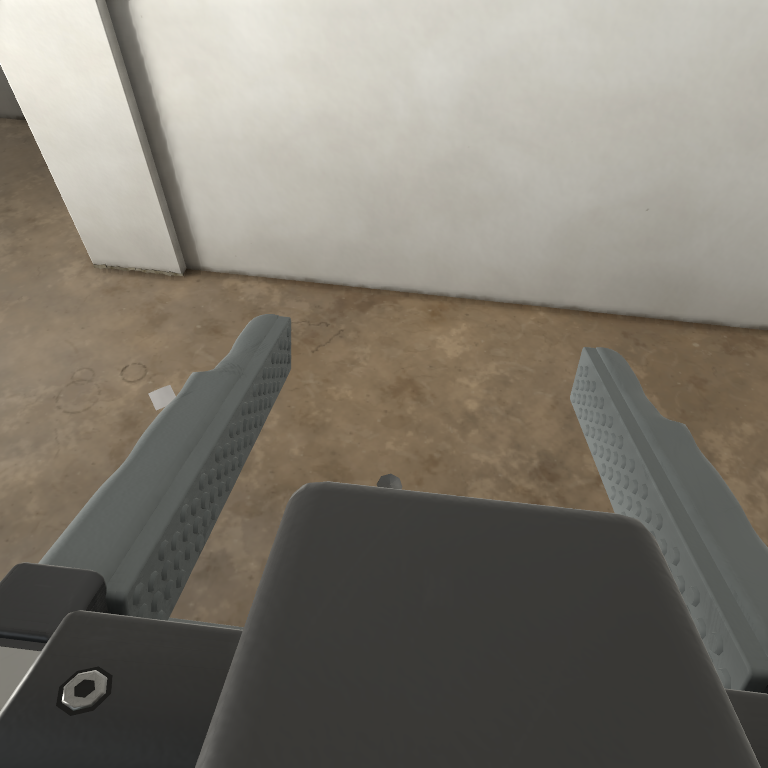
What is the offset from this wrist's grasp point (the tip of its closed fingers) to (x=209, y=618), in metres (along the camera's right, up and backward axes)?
(-0.440, -0.581, -1.269)

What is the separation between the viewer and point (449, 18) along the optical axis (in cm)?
142.8

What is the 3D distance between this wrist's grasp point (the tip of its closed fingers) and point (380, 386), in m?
1.720

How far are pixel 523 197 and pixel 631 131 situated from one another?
33.6 centimetres

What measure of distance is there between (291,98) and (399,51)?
328 mm

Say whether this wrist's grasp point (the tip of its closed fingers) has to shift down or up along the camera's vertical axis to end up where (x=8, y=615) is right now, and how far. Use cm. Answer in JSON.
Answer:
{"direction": "down", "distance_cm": 3.5}

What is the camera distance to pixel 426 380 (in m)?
1.909

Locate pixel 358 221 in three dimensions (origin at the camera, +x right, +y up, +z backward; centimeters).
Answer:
(-8.4, 53.4, -193.2)

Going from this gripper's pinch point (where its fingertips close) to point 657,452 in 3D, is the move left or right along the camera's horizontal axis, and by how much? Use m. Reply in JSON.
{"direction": "right", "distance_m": 0.040}

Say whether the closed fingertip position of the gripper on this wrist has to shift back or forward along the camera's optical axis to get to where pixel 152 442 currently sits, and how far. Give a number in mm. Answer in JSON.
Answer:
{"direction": "back", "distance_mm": 61}

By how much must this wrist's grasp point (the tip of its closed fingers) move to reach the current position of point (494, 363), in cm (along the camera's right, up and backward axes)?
(35.5, 6.1, -179.5)

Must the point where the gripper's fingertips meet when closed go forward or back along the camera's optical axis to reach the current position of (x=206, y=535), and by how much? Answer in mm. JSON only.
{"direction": "back", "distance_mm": 58}

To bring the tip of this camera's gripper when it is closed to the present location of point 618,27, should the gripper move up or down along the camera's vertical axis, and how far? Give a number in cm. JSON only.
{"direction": "up", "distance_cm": 84.3}

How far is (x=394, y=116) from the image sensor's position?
163.7 centimetres

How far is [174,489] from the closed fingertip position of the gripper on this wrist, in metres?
0.089

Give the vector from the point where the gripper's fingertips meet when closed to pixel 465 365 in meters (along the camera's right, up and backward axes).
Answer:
(0.257, 0.054, -1.786)

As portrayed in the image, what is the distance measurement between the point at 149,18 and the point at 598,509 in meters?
1.770

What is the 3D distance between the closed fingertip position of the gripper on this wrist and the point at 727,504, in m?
0.085

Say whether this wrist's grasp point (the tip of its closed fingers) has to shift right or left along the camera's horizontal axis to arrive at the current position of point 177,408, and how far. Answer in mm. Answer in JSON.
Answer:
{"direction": "left", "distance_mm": 55}

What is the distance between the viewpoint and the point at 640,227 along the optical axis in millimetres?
1828
